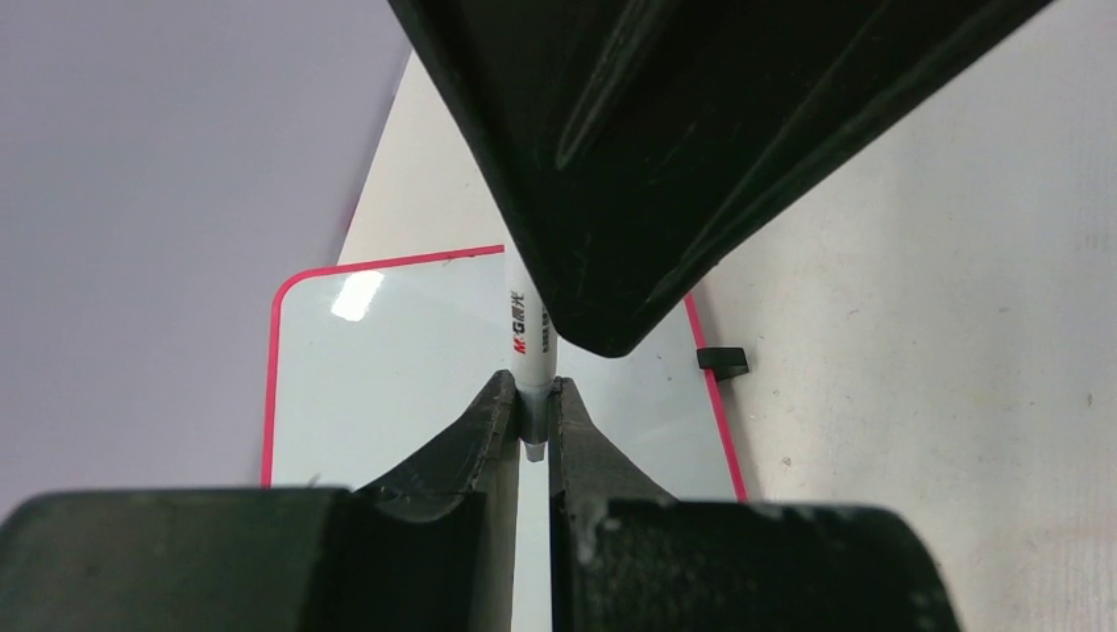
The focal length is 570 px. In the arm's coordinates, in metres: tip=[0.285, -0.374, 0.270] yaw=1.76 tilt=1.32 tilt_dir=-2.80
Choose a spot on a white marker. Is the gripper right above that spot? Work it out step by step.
White marker: at (532, 332)
Spot straight below the gripper: (753, 489)
Gap right in the image ≈ 0.018 m, ignoring height (the point only appears left of the landing spot because of the viewpoint)
Gap up in the image ≈ 0.001 m
Image right, in the arm's axes = (cos(yaw), sin(yaw)) = (cos(1.76), sin(1.76)) = (-0.188, 0.982)
Image up, in the arm's axes = (-sin(yaw), cos(yaw)) = (-0.982, -0.188)
Move = gap right × image right + gap up × image up = 0.018 × (-0.188, 0.982) + 0.001 × (-0.982, -0.188) = (-0.004, 0.017) m
New position = tip + move = (0.285, -0.374) + (-0.004, 0.017) = (0.281, -0.357) m
Distance to move = √((-0.004)² + 0.017²) = 0.017 m
Lined up (within 0.02 m)? 0.017 < 0.02, so yes
